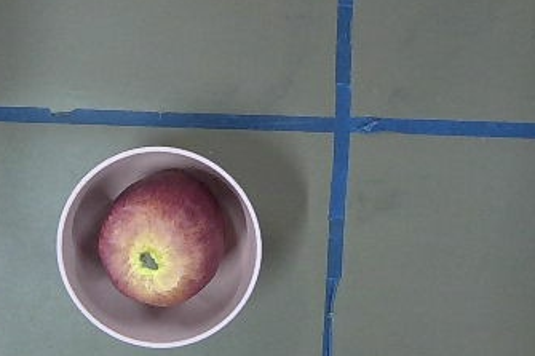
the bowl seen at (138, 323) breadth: 4.7 in
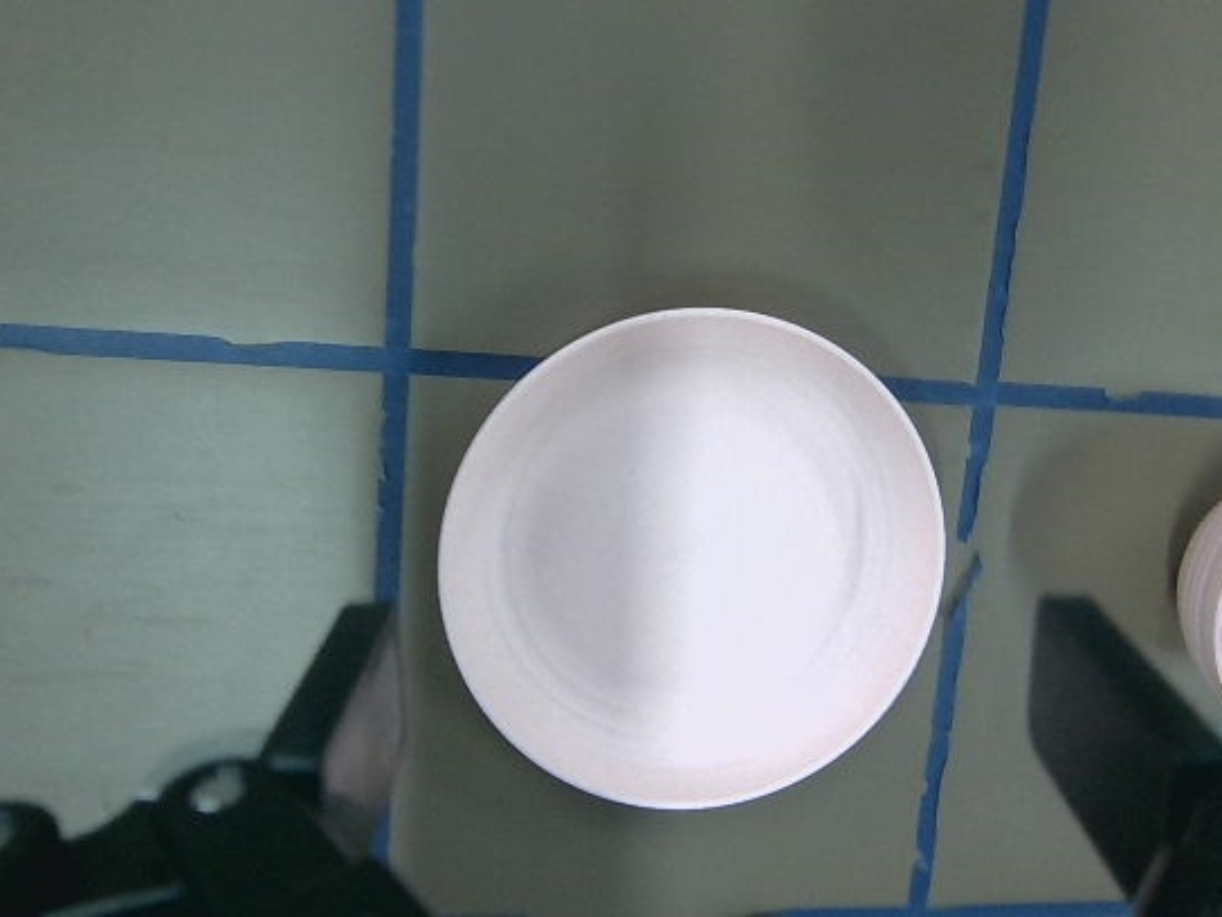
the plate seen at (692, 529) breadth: 7.8 in
